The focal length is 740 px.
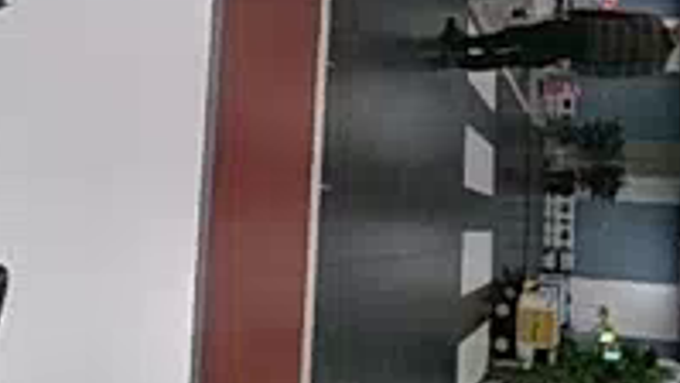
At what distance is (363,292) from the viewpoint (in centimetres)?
379.5

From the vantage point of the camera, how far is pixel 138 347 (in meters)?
0.399

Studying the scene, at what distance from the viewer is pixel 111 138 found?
1.209ft

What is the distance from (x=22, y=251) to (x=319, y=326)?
116.96 inches

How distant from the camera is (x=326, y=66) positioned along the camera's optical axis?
3149mm

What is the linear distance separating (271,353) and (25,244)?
2508 mm

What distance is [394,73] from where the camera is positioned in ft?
13.782

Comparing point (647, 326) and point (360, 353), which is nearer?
point (360, 353)

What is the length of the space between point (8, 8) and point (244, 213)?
7.228ft

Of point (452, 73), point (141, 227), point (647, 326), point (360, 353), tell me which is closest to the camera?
point (141, 227)

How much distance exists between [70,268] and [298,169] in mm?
2589

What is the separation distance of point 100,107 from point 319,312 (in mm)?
2917

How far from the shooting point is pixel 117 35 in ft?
1.209

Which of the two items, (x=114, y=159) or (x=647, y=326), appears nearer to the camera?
(x=114, y=159)

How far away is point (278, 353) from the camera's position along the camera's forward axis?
2.819 meters

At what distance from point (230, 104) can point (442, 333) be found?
3.807 metres

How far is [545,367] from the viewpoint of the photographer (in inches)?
327.89

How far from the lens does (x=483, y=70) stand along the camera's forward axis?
5.567 metres

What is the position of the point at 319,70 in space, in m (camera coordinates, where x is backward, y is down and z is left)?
(-3.091, -0.512, 0.093)

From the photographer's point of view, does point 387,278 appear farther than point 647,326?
No

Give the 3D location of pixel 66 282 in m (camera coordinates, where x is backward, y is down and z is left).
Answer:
(-0.341, 0.042, 0.128)

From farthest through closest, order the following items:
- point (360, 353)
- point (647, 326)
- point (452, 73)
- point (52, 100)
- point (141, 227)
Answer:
1. point (647, 326)
2. point (452, 73)
3. point (360, 353)
4. point (141, 227)
5. point (52, 100)

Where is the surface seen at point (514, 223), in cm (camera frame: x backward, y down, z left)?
(-1030.1, 41.4, -230.8)
